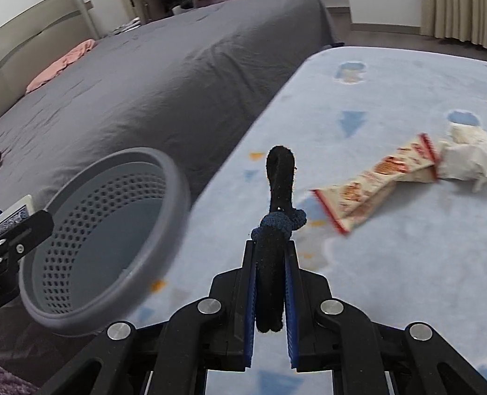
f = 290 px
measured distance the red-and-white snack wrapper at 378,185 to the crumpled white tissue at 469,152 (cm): 9
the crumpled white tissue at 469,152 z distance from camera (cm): 18
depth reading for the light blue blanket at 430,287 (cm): 17
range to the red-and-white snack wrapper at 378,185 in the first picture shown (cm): 21
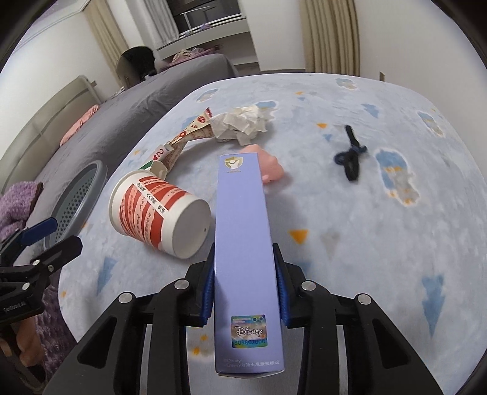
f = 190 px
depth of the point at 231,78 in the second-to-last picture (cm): 69
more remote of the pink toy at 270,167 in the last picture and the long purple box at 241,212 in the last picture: pink toy
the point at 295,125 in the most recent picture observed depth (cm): 25
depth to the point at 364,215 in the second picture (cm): 15
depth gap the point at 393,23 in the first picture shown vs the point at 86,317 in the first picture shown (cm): 131
